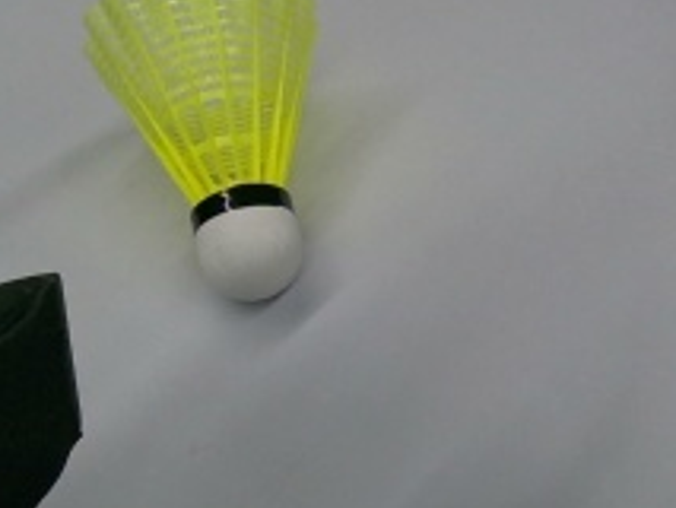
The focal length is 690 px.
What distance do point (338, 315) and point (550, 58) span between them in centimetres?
11.9

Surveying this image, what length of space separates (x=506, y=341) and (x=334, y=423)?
47 millimetres

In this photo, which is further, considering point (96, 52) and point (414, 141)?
point (414, 141)

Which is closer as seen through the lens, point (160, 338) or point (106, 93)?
point (160, 338)

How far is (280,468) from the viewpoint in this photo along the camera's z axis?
6.06 inches

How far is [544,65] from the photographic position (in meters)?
0.23

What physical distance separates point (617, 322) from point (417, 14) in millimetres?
136

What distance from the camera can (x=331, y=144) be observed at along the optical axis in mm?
214

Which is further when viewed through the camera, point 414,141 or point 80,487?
point 414,141

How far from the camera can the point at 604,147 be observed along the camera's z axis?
20.3cm

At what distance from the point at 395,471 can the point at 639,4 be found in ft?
0.61

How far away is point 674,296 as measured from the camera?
0.559 ft

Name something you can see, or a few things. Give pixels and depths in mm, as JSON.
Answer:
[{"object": "shuttlecock", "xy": [223, 106], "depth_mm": 174}]

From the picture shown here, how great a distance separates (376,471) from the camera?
0.496 ft

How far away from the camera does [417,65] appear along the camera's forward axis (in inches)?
9.15

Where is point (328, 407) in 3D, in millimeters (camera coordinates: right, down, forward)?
(-2, 37, 162)

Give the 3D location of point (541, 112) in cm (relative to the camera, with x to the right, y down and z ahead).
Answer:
(6.3, -4.4, 21.4)

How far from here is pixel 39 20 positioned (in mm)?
266
